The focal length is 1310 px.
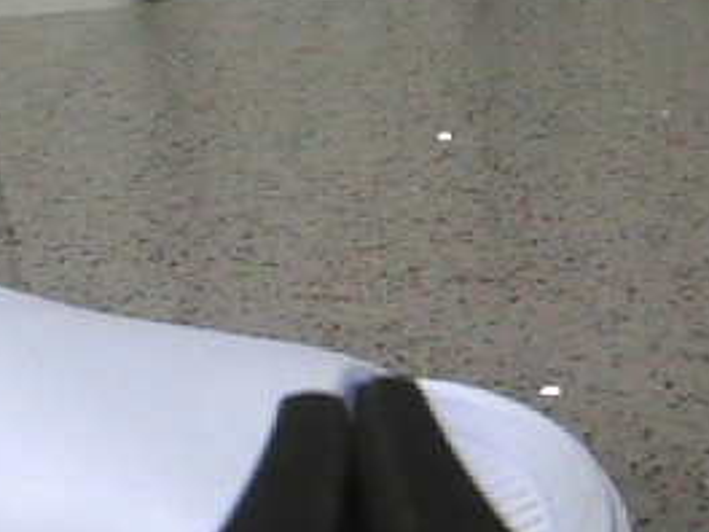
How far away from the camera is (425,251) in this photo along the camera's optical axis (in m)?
0.364

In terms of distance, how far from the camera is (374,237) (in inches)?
14.83

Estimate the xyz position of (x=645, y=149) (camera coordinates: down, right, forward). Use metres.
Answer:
(-0.036, 0.090, 0.406)

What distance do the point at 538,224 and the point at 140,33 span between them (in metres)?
0.282

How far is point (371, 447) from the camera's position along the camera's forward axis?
101 mm

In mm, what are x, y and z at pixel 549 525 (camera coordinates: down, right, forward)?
(42, 32, 220)

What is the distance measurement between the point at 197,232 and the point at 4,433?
0.190 m

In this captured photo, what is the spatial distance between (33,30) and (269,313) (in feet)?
1.072

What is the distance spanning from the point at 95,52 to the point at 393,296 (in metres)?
0.279

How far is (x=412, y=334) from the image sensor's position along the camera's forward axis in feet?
1.070

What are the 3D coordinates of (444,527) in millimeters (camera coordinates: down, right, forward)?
(17, 6, 90)

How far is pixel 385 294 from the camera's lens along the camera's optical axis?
346 mm

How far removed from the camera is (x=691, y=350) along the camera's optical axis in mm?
304

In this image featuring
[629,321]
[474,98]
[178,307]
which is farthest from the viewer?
[474,98]

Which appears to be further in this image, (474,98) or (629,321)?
(474,98)

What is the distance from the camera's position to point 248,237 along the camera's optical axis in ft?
1.271

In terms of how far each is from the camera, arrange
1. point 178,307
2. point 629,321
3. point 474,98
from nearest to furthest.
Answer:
point 629,321, point 178,307, point 474,98

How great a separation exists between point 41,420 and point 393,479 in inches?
5.02

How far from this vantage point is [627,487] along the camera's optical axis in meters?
0.265

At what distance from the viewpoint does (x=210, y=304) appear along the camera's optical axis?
354 millimetres
